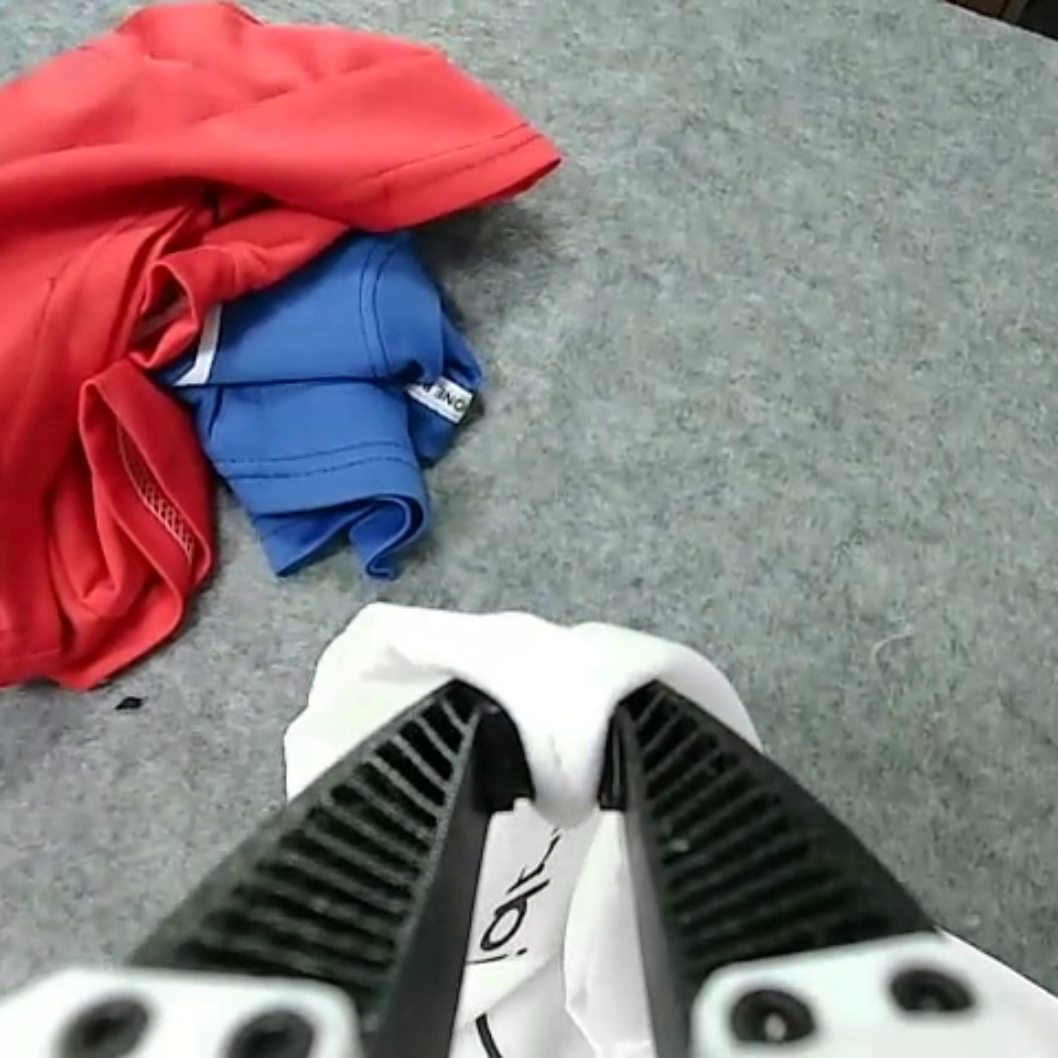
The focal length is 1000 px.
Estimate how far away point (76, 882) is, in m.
0.286
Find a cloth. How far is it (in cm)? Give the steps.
Pixel: (298, 380)
Opposite edges: (274, 284), (414, 539)
Apparent size = sqrt((414 - 274)^2 + (539 - 284)^2) = 291 px
True size: about 9.5 cm
Depth = focal length * true size / apparent size = 1000 * 9.5 / 291 = 32.6 cm
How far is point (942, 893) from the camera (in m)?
0.283
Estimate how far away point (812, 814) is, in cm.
9.8
